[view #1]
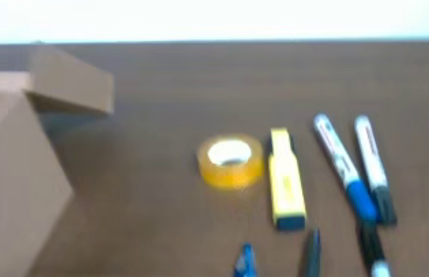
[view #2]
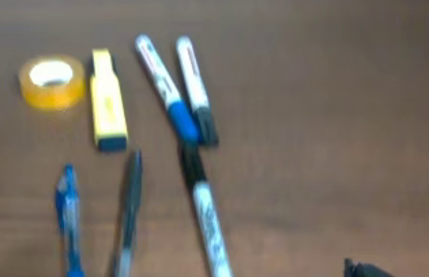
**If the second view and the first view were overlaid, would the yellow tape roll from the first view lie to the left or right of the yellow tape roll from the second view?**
right

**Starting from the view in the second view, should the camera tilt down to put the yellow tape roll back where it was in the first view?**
no

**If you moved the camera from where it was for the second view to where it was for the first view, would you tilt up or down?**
up

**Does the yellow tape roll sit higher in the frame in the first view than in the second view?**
no

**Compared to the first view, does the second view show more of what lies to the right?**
yes

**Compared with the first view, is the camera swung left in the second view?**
no

